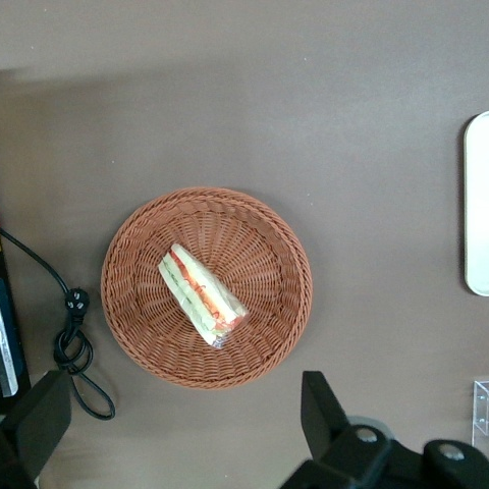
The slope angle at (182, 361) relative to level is 52 deg.
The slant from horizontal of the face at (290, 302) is 60 deg.
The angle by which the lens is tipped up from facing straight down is 11 deg.
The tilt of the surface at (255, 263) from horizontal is 1 deg.
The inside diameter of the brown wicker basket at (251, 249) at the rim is 10.8in.
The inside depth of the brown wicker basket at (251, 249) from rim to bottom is 1.7in.
